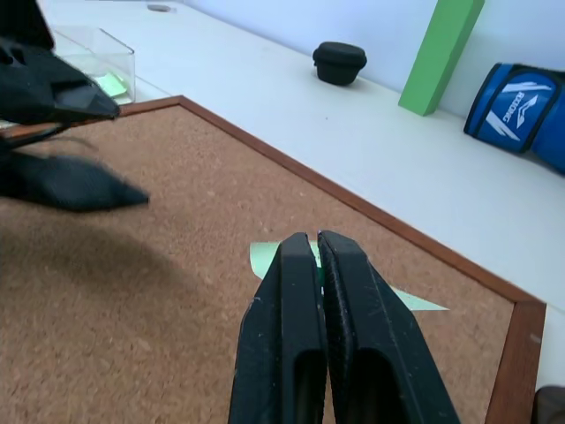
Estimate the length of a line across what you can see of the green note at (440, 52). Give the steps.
Physical size ≈ 5.0 cm
Endpoints: (422, 44), (457, 60)
Apparent size = √((457 - 422)² + (60 - 44)²) = 38 px
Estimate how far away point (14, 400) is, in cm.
13.0
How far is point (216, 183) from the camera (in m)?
0.269
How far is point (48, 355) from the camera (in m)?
0.145
